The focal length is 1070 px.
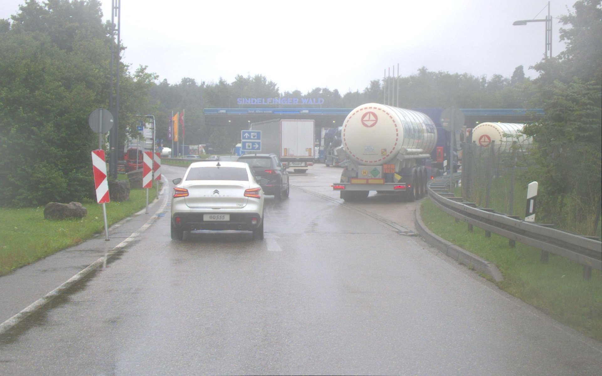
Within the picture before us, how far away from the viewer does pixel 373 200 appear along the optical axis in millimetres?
35099

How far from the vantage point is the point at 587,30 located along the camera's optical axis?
2632 centimetres

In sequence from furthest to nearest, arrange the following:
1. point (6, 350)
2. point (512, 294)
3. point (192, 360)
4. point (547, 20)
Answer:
1. point (547, 20)
2. point (512, 294)
3. point (6, 350)
4. point (192, 360)

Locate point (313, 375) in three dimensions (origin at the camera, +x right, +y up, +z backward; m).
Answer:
(0.11, -1.39, -7.83)

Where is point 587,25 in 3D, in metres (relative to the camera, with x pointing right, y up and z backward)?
(6.96, 3.80, -25.92)

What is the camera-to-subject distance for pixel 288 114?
78159 millimetres

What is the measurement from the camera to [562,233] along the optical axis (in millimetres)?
14378

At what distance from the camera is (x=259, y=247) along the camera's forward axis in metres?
19.2

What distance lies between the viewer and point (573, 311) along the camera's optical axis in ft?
37.6

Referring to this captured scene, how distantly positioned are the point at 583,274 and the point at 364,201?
2121 cm

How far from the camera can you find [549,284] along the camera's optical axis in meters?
13.3

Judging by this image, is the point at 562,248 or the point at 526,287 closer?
the point at 526,287

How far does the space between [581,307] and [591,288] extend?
27.8 inches

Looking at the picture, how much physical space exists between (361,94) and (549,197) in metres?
19.5

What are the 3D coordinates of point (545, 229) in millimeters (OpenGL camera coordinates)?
(3355, -612, -14611)

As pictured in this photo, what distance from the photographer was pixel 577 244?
14468mm

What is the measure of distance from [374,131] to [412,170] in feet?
5.81

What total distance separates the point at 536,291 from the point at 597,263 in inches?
57.0

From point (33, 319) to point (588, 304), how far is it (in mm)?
5666

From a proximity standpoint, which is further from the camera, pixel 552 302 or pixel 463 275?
pixel 463 275

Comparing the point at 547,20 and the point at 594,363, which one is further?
the point at 547,20

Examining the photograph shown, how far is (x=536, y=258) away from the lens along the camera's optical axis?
50.0ft

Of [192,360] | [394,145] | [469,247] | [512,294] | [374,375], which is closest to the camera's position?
[374,375]
